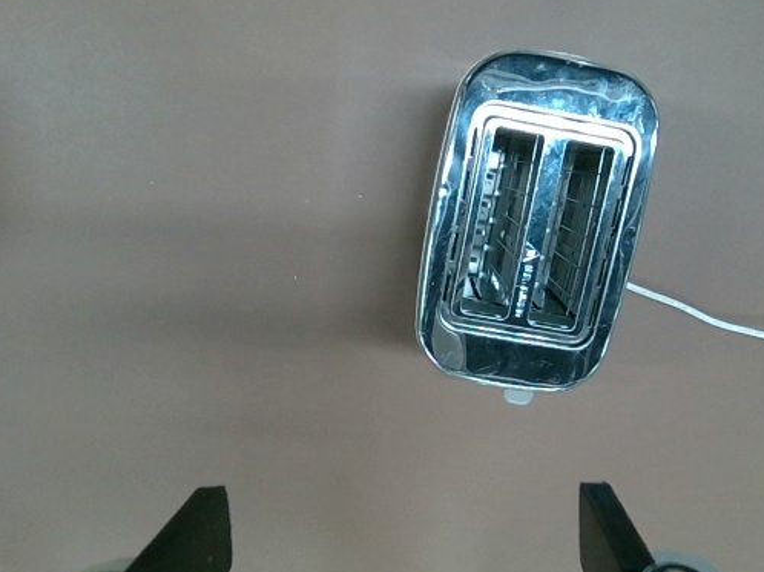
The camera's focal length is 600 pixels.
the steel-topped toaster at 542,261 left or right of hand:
right
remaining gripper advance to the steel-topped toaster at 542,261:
11.4 in
